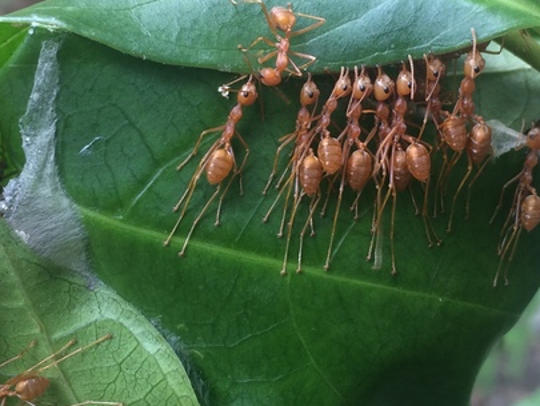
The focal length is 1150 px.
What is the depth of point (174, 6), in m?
0.08
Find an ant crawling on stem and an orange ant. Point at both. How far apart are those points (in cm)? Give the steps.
Ant crawling on stem: pixel (522, 202), depth ≈ 8.7 cm
Orange ant: pixel (398, 159), depth ≈ 8.4 cm
Gap in the image plane ≈ 1.0 cm
Depth gap = 8.7 - 8.4 = 0.3 cm
Total distance = sqrt(gap in the image plane^2 + depth gap^2) = sqrt(1.0^2 + 0.3^2) = 1.0 cm
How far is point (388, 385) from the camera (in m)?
0.09
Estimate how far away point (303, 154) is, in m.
0.08
